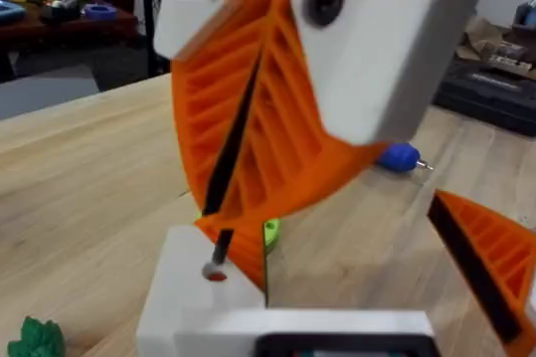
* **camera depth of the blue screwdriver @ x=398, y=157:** 20.3 in
